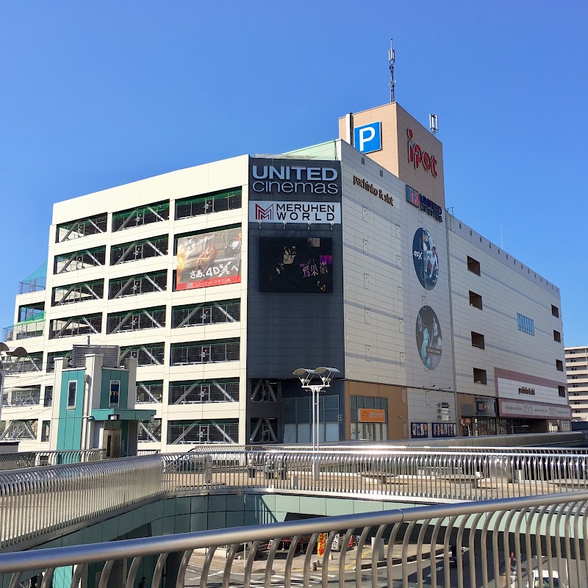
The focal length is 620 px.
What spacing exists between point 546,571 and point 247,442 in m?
42.6

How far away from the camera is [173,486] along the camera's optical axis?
71.3 ft

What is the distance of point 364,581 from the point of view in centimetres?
407

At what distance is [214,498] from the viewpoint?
2206 cm

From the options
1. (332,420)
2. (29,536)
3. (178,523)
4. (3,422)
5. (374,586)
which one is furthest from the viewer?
(3,422)

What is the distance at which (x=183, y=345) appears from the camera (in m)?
50.6

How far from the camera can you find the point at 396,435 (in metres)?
54.0

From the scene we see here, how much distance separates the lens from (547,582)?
211 inches

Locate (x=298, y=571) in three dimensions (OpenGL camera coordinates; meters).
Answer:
(0.03, -1.87, -4.21)

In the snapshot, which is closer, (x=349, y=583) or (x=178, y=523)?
(x=349, y=583)

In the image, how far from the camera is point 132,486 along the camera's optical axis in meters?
18.5

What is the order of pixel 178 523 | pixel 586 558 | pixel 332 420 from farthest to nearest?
pixel 332 420 → pixel 178 523 → pixel 586 558

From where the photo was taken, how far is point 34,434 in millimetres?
57500

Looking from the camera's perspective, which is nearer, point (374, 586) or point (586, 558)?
point (374, 586)

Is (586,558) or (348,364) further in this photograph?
(348,364)

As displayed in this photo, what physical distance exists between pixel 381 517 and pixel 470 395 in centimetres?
6786

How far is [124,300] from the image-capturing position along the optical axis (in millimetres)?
54031

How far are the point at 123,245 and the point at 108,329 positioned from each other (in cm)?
756

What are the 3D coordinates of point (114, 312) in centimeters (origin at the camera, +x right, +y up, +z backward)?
(-1582, -165, -5488)

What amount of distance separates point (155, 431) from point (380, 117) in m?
37.6

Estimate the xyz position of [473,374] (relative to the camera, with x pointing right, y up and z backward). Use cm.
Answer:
(2044, -915, -7088)

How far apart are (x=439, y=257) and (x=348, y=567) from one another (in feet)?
206

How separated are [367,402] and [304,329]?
27.3 ft
